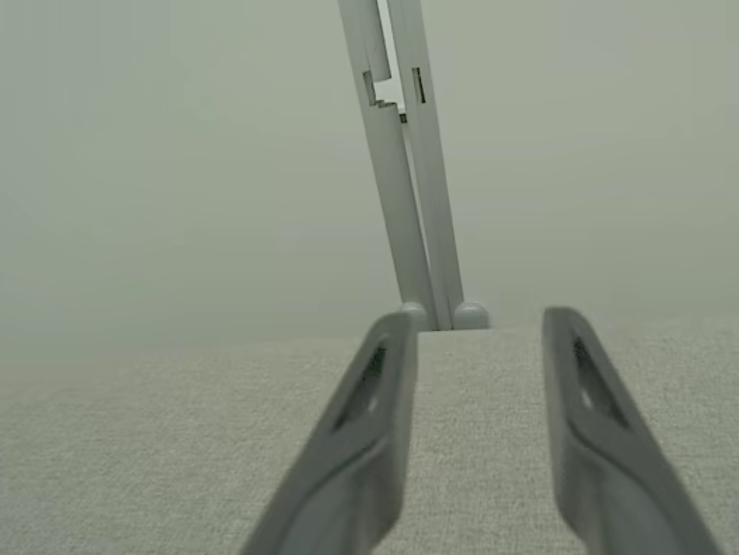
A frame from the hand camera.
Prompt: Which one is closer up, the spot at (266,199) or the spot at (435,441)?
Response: The spot at (435,441) is closer.

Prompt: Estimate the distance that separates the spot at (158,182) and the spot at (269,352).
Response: Best guess: 0.411 m.

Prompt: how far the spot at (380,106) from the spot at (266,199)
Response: Roughly 0.173 m in a straight line.

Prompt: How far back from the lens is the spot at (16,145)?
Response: Depth: 0.849 m.

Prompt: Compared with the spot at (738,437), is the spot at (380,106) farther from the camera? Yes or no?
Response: yes

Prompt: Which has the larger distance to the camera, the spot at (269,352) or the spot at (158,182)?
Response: The spot at (158,182).

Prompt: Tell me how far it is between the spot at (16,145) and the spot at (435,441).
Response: About 0.708 m apart.

